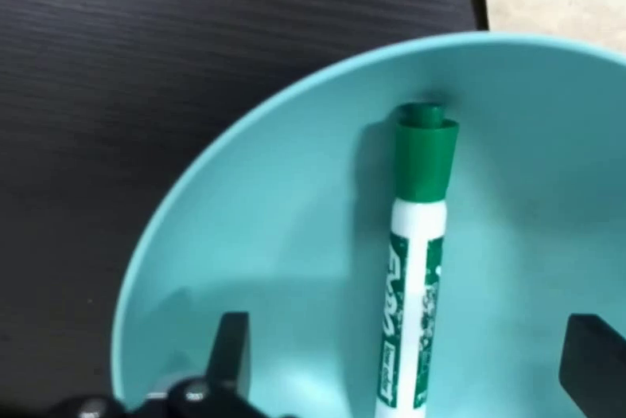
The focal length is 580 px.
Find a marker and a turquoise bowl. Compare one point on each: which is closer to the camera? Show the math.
Marker: pixel (427, 132), depth ≈ 15.8 cm
Turquoise bowl: pixel (618, 224), depth ≈ 18.3 cm
Comparison: 15.8 < 18.3
Answer: marker
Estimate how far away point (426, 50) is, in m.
0.125
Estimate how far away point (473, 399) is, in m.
0.221
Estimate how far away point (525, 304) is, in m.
0.210
